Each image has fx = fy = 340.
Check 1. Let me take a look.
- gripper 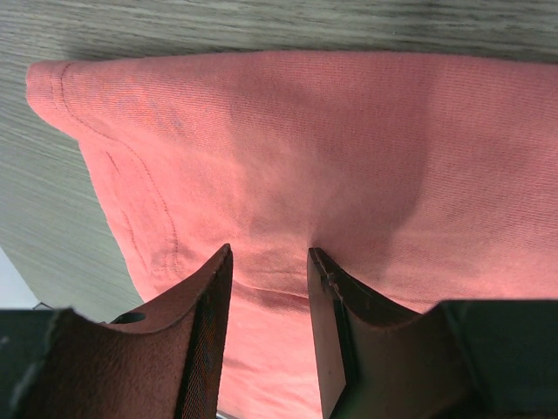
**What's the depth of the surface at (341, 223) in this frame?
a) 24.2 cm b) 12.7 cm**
b

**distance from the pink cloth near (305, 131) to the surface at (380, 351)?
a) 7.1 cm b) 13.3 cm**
a

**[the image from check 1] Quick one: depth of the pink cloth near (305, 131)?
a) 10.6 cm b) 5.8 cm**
a

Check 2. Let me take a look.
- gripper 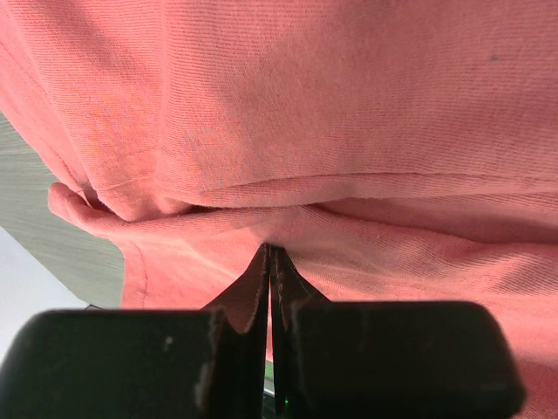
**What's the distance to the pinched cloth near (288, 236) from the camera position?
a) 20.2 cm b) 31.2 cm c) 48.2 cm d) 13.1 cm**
d

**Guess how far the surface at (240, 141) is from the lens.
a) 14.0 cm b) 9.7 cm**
b

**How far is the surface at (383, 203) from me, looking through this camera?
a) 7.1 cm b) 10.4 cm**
b

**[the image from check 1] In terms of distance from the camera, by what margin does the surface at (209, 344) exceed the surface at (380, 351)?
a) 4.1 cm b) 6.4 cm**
a

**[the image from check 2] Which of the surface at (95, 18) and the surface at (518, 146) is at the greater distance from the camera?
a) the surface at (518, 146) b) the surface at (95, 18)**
b

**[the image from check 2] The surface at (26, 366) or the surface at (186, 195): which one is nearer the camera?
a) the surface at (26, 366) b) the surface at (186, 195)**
a

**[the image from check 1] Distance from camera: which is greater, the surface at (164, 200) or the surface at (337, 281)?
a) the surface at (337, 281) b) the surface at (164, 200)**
b

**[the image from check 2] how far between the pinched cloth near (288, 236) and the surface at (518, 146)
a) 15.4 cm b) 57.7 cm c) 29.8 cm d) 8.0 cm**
d

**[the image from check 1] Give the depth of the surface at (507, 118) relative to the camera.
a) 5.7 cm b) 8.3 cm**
b

